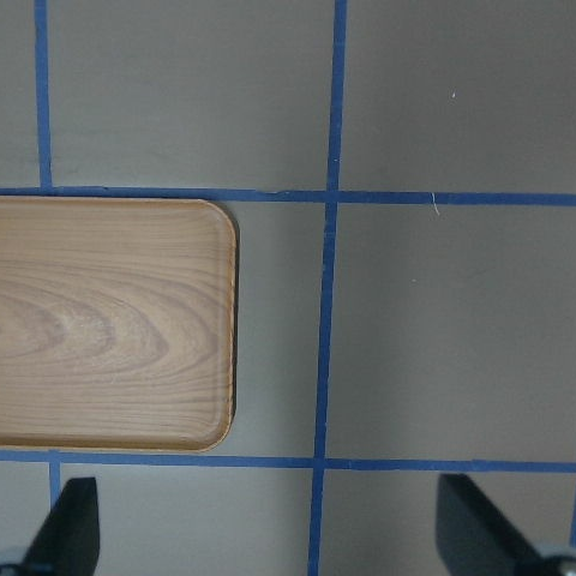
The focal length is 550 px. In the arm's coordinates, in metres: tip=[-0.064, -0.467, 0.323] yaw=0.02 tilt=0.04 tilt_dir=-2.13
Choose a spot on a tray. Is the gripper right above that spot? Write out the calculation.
Tray: pixel (58, 323)
Where the gripper would land: (243, 302)
Offset right in the image: about -0.163 m
Offset up in the image: about -0.018 m
Image right, in the arm's axes = (cos(yaw), sin(yaw)) = (cos(0.02), sin(0.02)) = (1.000, 0.020)
Image up, in the arm's axes = (-sin(yaw), cos(yaw)) = (-0.020, 1.000)
Move = offset right * image right + offset up * image up = -0.163 * (1.000, 0.020) + (-0.018) * (-0.020, 1.000) = (-0.163, -0.021) m
Goal = tip + move = (-0.064, -0.467) + (-0.163, -0.021) = (-0.227, -0.488) m
Length of the move = sqrt((-0.163)^2 + (-0.021)^2) = 0.164 m
Lined up (within 0.02 m)? 0.164 >= 0.02, so no
